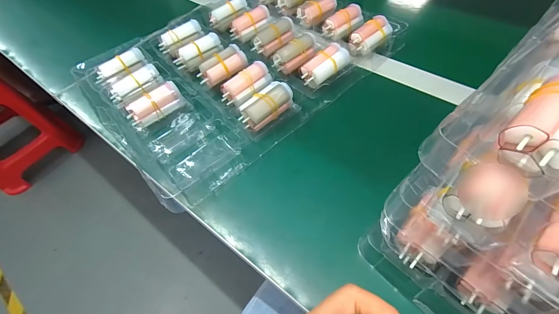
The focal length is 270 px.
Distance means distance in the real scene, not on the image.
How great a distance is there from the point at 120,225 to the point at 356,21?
90.6cm

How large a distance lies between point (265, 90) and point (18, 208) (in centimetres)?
81.9

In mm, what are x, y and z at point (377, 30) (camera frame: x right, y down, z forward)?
(137, -176, 381)

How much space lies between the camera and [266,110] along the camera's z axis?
1.037 feet

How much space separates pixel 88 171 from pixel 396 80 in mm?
998

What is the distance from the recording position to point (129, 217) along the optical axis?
91.4 cm

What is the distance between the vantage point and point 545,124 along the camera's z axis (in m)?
0.144

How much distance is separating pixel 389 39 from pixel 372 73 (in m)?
0.057

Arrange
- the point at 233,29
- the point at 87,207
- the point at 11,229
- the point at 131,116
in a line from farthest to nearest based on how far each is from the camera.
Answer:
1. the point at 87,207
2. the point at 11,229
3. the point at 233,29
4. the point at 131,116

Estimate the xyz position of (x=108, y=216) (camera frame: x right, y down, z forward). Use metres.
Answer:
(-0.556, 0.194, 0.887)

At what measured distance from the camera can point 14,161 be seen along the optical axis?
2.458 ft

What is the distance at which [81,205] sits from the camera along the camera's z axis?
0.860 metres

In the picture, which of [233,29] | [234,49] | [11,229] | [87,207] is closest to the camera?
[234,49]

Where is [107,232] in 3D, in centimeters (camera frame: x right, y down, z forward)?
(-54.5, 24.0, 86.5)

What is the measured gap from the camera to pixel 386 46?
38.8 cm

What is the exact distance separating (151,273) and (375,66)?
0.878 metres

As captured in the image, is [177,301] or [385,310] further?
[177,301]

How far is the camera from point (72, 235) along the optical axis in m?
0.806

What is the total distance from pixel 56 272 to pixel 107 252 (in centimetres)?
12.5

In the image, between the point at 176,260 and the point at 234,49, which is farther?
the point at 176,260

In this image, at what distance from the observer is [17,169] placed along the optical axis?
0.781 metres

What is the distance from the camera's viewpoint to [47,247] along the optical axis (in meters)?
0.753

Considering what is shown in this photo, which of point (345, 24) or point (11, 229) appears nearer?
point (345, 24)
